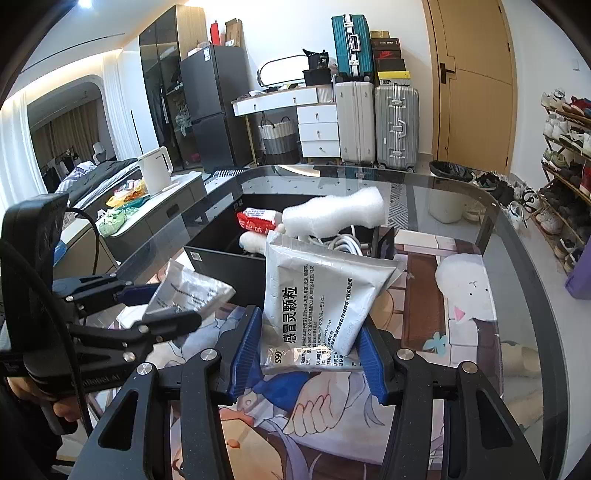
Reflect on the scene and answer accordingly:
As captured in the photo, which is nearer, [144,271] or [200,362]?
[200,362]

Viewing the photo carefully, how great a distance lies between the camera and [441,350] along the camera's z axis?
0.16 meters

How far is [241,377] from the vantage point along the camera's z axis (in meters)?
0.08

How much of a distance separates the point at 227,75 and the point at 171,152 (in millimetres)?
1334

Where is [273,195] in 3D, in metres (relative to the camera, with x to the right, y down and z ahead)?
(-0.040, -0.074, 0.269)

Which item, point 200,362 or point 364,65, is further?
point 364,65

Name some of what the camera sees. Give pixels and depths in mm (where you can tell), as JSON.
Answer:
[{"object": "red packet", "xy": [259, 222], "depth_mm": 230}, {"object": "flatter silver sachet", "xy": [318, 295], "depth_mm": 109}, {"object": "glass table", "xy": [525, 259]}, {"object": "printed mat", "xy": [351, 418], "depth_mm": 134}]

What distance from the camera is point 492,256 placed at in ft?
0.80

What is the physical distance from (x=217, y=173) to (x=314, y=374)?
2.42 m

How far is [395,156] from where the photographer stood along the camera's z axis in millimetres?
1586

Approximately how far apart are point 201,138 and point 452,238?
2.55 metres

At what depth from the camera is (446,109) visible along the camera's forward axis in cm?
149.4

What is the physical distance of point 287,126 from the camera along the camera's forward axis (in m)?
1.84

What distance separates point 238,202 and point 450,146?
2315 millimetres

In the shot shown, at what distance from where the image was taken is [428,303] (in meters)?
0.20

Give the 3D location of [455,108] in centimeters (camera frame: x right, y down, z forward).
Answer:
(139.7, -138.8, 144.0)

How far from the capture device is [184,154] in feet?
7.75

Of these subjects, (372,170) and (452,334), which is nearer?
(452,334)
